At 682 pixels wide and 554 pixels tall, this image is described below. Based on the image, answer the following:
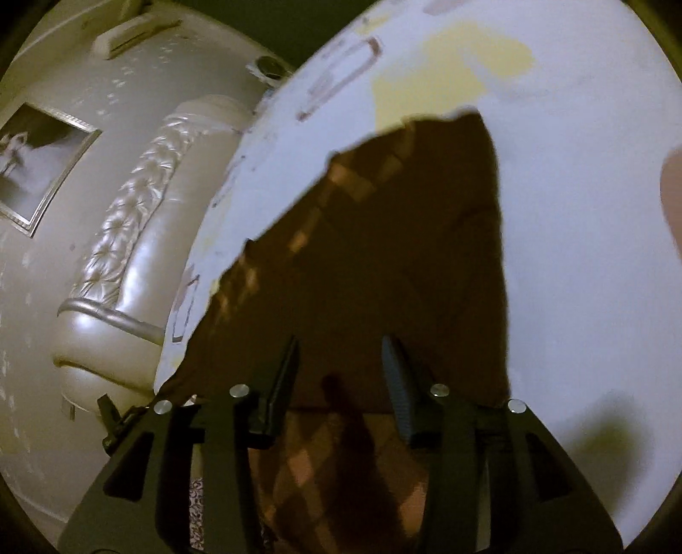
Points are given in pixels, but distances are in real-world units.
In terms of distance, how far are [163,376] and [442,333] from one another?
2.924 ft

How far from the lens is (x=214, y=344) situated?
316 mm

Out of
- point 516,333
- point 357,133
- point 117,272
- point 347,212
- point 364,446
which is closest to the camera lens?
point 516,333

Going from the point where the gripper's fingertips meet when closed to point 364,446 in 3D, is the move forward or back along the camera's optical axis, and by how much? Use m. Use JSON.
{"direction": "back", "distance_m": 0.025}

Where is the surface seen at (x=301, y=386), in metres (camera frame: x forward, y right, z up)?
(0.153, -0.025, -0.068)

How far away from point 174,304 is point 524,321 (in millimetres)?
1078

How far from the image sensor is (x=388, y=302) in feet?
0.424

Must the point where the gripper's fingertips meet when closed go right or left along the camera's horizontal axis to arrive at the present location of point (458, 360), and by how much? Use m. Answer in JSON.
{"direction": "right", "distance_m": 0.044}

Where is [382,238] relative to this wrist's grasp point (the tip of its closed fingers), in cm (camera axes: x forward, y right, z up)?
(2.0, 2.2, 5.9)

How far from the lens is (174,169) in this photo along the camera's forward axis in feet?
3.531

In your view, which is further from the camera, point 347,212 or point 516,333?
point 347,212

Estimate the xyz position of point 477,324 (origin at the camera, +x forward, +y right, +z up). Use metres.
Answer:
(0.091, 0.053, -0.019)

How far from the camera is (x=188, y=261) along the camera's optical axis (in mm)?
963

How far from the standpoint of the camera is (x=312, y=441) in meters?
0.129

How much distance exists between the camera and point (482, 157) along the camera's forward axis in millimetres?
108

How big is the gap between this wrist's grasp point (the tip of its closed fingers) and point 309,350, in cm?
3.9

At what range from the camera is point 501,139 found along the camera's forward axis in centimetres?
11.4

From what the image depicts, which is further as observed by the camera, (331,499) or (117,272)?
(117,272)

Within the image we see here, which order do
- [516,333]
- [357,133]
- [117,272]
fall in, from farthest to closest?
[117,272] → [357,133] → [516,333]

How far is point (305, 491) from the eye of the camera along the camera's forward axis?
0.377 feet

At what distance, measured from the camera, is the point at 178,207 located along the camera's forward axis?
1.029 meters

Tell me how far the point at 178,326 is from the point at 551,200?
87.3cm

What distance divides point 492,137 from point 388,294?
0.368 ft

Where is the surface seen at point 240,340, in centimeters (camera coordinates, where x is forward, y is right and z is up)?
(25.3, -10.4, -6.6)

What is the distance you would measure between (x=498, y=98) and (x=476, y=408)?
179mm

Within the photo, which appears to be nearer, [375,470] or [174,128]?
[375,470]

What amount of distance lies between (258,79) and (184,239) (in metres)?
1.867
